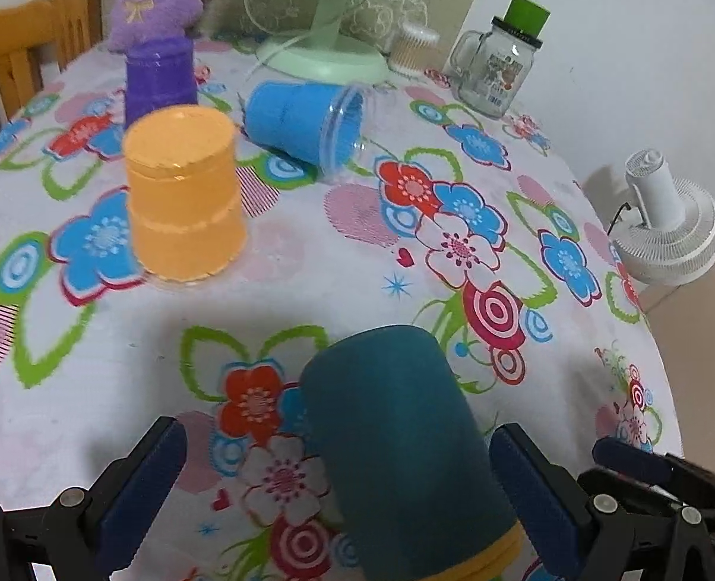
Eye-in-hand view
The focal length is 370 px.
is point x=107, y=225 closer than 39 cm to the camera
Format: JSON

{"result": true}

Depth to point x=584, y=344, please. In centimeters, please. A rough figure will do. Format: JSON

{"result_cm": 25}

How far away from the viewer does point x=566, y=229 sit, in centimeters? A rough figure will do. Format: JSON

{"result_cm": 34}

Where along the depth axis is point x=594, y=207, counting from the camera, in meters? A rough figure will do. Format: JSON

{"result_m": 0.78}

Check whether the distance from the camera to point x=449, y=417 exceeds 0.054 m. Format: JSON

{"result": true}

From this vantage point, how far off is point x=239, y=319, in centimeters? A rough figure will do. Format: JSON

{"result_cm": 19}

